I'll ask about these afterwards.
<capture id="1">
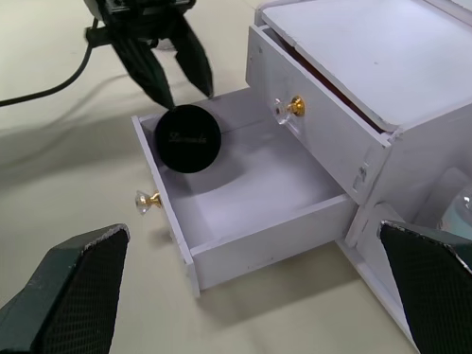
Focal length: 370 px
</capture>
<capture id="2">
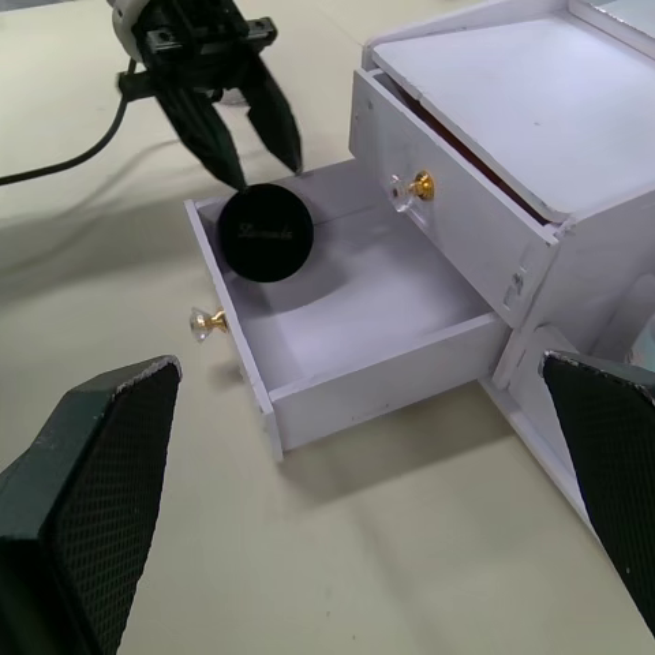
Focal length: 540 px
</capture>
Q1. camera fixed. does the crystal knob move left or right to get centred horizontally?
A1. right

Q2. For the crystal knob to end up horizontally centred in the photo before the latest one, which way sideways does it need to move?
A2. right

